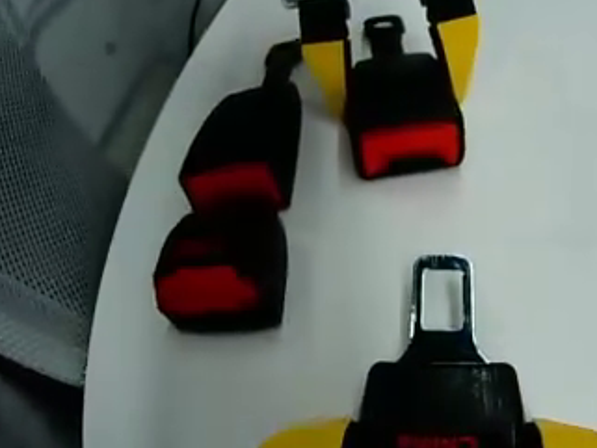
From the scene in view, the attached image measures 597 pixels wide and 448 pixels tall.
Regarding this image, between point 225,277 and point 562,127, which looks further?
point 562,127

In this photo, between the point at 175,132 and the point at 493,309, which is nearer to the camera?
the point at 493,309

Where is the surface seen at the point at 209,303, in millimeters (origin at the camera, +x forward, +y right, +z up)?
(148, -36, -30)

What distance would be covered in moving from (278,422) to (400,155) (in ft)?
0.42

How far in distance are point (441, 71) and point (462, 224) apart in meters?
0.08

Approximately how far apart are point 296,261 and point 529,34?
23.7 centimetres

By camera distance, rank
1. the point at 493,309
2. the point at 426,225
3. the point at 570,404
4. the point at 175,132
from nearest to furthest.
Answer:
the point at 570,404, the point at 493,309, the point at 426,225, the point at 175,132

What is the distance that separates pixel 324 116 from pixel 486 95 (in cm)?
9.7

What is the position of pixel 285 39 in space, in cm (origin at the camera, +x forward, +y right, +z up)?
(29.6, -1.9, 14.6)

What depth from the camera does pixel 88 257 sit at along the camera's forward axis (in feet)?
0.74

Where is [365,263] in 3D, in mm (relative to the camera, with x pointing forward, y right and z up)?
(168, 29, -17)

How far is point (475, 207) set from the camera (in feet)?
0.55

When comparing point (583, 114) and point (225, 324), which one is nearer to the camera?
point (225, 324)

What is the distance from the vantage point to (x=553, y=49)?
219mm

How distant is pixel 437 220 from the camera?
0.554ft

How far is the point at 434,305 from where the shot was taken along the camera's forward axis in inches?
5.67

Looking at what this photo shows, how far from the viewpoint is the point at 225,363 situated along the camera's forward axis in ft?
0.53

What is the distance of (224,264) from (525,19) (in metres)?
0.29

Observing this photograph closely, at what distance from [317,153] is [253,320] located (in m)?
0.10

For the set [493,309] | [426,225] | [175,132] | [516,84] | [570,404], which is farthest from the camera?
[175,132]

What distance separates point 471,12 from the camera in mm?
163

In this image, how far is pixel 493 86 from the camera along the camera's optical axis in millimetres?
209

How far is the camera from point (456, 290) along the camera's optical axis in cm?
14.4
